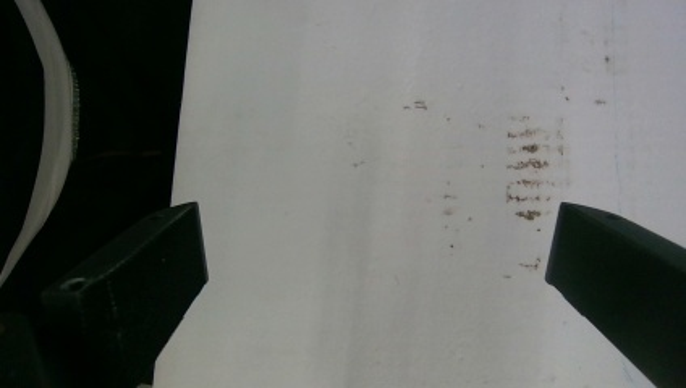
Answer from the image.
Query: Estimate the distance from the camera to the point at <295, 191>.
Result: 23.3 cm
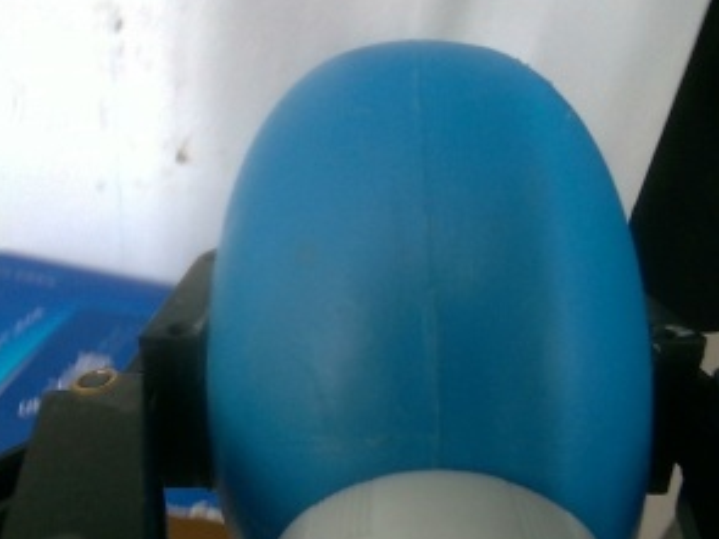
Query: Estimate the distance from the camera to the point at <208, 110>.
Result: 29.3 cm
